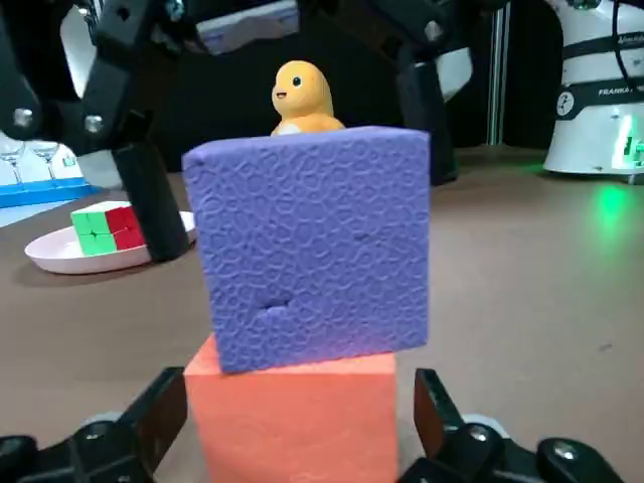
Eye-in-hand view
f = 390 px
How much higher or lower than the tool line is the purple block at pixel (314,220), as seen by the wrist camera (cm)?
=> 6 cm up
How far forward until the jaws are level with the white plate at pixel (56,246) (cm)?
=> 28 cm
Are my fingertips within 2 cm of the orange block at pixel (314,423)? Write 1 for yes and 0 for no.
=> 0
you need to point at the white plate at pixel (56,246) - up or down in your camera picture?
=> Up
left or right of the gripper, the white plate at pixel (56,246)?
=> Left
